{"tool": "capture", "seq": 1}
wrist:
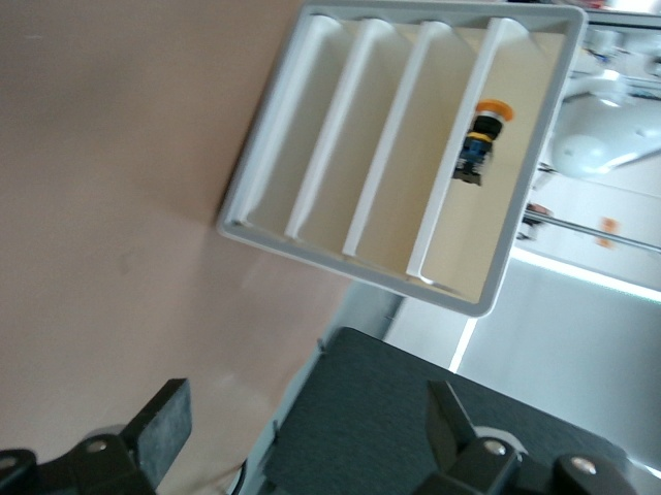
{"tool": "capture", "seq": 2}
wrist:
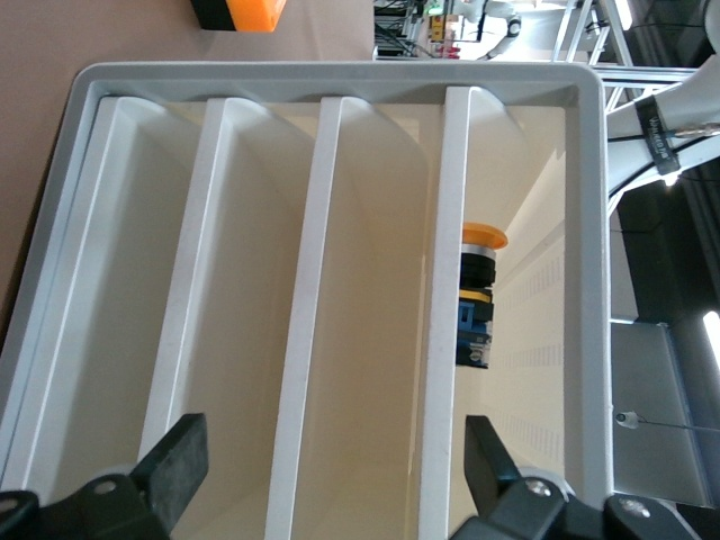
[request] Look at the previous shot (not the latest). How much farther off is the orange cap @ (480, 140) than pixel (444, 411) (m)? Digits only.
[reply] 0.250
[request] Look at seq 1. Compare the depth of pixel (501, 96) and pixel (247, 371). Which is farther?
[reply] pixel (247, 371)
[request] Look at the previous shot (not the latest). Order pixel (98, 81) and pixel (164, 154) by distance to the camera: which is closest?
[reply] pixel (98, 81)
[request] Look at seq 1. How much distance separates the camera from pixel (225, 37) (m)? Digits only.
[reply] 0.378
